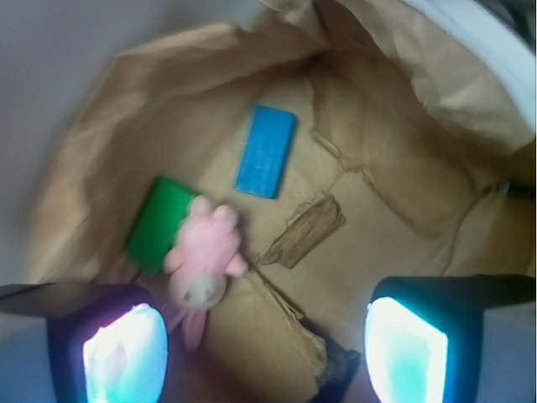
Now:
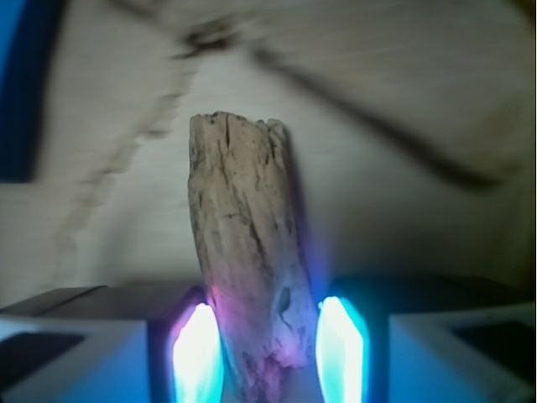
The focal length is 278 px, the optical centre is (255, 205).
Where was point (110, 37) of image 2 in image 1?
[316, 152]
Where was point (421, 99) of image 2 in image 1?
[415, 206]
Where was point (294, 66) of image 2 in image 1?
[379, 185]
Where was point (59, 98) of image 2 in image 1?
[292, 170]
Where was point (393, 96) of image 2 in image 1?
[407, 203]
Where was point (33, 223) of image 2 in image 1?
[273, 213]
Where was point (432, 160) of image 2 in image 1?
[413, 226]
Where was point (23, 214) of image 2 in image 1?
[270, 208]
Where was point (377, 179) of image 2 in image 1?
[394, 227]
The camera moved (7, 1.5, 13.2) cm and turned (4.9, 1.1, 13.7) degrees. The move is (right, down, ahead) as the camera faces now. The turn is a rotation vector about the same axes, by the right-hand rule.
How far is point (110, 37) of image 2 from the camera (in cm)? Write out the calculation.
Same point in image 1: (316, 152)
Lens distortion: too large to triangulate
Depth by eye ~ 7.0 cm
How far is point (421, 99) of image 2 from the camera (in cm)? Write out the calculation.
Same point in image 1: (415, 206)
Lens distortion: too large to triangulate
Depth by eye ~ 6.0 cm
